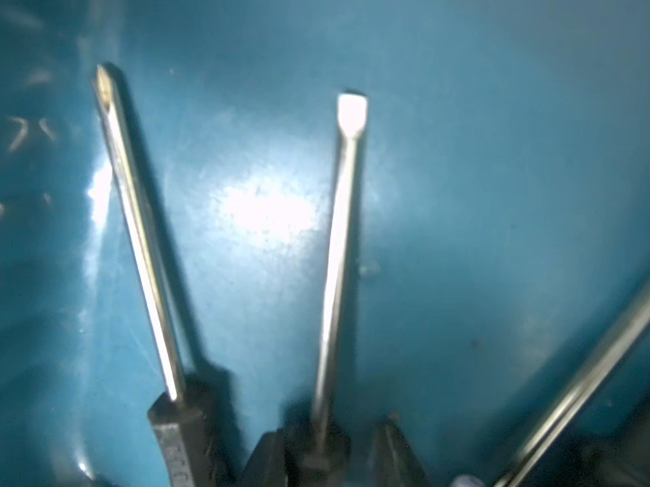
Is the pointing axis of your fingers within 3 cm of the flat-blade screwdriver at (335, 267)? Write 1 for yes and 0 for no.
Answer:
0
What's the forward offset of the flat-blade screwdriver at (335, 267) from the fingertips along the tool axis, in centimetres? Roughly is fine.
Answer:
It's 1 cm.
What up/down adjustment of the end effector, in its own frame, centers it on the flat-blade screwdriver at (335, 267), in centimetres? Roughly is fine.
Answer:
Go 4 cm up.
